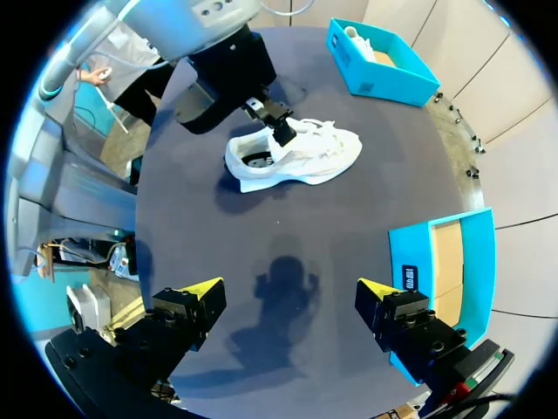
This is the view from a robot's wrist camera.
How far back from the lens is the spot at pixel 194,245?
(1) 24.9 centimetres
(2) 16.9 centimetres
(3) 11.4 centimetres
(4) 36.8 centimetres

(4) 36.8 centimetres

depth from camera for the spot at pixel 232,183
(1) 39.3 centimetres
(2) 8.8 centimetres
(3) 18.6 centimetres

(1) 39.3 centimetres

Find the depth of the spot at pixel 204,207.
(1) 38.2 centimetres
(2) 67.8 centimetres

(1) 38.2 centimetres

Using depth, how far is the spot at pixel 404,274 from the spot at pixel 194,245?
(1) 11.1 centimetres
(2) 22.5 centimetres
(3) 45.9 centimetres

(3) 45.9 centimetres

